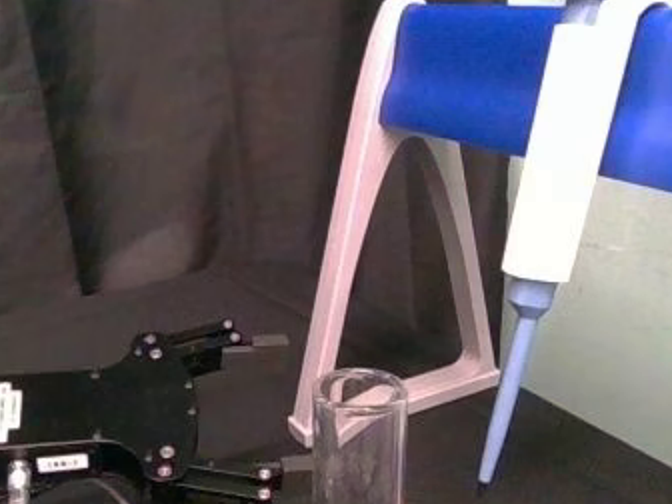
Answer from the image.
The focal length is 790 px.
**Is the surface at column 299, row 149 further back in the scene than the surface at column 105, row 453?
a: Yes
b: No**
a: Yes

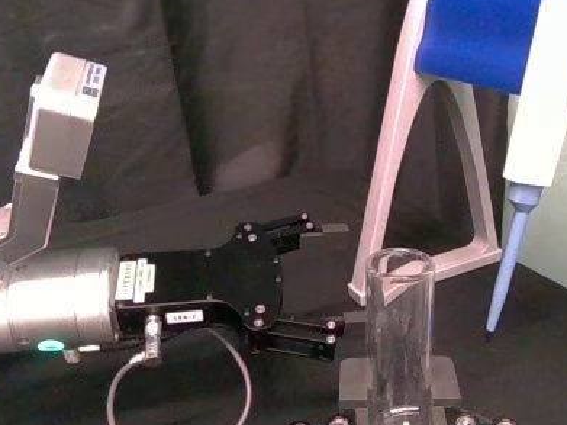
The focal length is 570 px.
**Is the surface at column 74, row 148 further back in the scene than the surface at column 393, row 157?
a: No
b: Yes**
a: No

